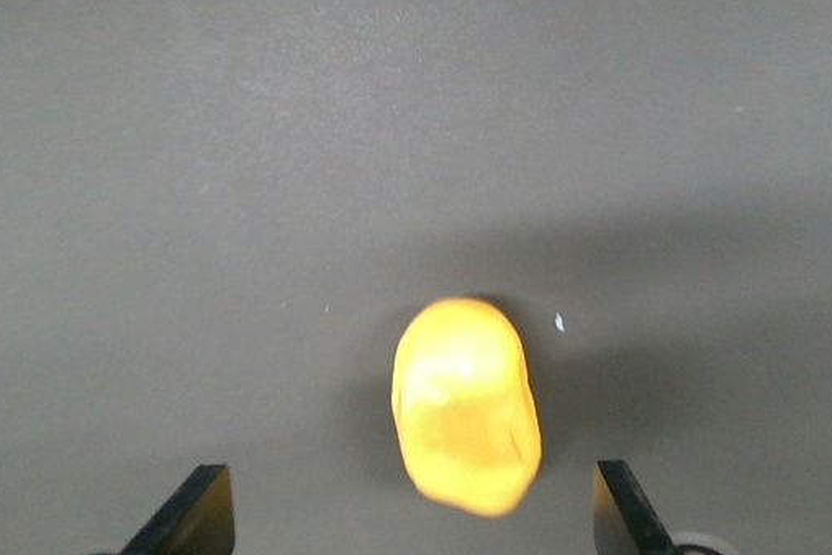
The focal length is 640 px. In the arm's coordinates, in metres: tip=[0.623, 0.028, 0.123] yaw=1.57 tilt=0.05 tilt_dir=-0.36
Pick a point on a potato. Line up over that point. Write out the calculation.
Potato: at (464, 405)
Where the gripper would land: (433, 392)
Error right in the picture ~ 0.012 m
Error up in the picture ~ -0.005 m
Picture right, in the arm's axes = (cos(yaw), sin(yaw)) = (cos(1.57), sin(1.57)) = (0.001, 1.000)
Picture up, in the arm's axes = (-sin(yaw), cos(yaw)) = (-1.000, 0.001)
Move = error right * picture right + error up * picture up = 0.012 * (0.001, 1.000) + (-0.005) * (-1.000, 0.001) = (0.005, 0.012) m
Target = tip + move = (0.623, 0.028) + (0.005, 0.012) = (0.628, 0.040) m
Length of the move = sqrt(0.005**2 + 0.012**2) = 0.013 m
Lined up already (within 0.02 m)? 0.013 < 0.02, so yes
